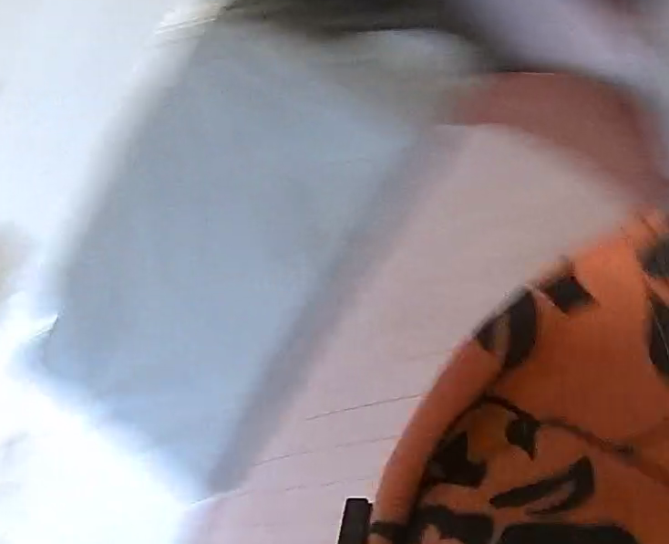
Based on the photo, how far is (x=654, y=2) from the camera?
41.6cm

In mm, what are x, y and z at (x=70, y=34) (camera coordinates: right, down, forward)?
(-403, -372, 736)

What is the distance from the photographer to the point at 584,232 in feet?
1.532

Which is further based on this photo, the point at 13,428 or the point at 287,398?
the point at 13,428

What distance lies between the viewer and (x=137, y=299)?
0.665m

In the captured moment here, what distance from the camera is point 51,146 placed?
30.16 inches

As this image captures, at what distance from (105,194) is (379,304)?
1.258 feet

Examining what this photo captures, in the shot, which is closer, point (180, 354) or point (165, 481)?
point (180, 354)

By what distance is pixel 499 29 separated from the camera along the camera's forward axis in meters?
0.568

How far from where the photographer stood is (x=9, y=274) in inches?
31.04

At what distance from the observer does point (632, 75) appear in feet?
1.538

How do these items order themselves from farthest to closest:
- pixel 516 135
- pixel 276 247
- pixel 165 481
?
pixel 165 481, pixel 276 247, pixel 516 135

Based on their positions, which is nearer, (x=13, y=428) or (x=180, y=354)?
(x=180, y=354)

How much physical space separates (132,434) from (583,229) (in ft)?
2.024

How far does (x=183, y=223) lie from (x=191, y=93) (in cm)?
15.6

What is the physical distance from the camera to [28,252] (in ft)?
2.576

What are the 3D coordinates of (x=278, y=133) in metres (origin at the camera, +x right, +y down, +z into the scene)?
(-0.063, -0.153, 0.608)

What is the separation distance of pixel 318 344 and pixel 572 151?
1.063ft

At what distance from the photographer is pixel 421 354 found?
0.517 metres

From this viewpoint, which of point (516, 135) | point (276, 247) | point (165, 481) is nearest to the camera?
point (516, 135)

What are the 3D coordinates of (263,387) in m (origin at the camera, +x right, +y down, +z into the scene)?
(-0.083, 0.133, 0.642)

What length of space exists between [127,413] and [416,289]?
1.424 ft

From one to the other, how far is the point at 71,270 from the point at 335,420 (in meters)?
0.446
